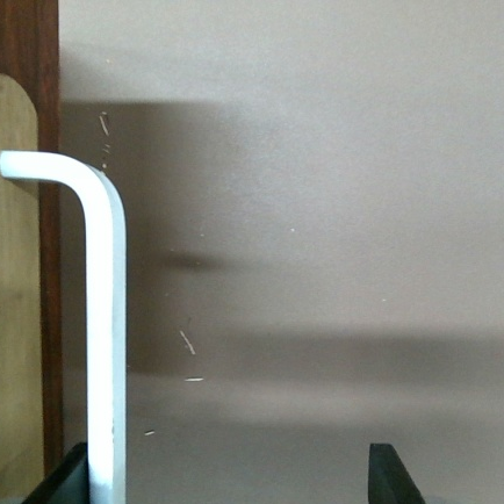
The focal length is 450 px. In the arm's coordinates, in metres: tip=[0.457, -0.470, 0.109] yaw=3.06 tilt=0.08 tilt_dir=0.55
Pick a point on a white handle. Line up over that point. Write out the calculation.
White handle: at (101, 203)
Spot straight below the gripper: (262, 356)
Gap right in the picture ≈ -0.032 m
Gap up in the picture ≈ 0.090 m
Picture right, in the arm's axes = (cos(yaw), sin(yaw)) = (cos(3.06), sin(3.06)) = (-0.997, 0.082)
Picture up, in the arm's axes = (-sin(yaw), cos(yaw)) = (-0.082, -0.997)
Move = gap right * picture right + gap up * picture up = -0.032 * (-0.997, 0.082) + 0.090 * (-0.082, -0.997) = (0.025, -0.092) m
Goal = tip + move = (0.457, -0.470) + (0.025, -0.092) = (0.482, -0.562) m
Length of the move = sqrt(0.025^2 + (-0.092)^2) = 0.095 m
Lined up before the move (within 0.02 m)? 0.095 >= 0.02, so no
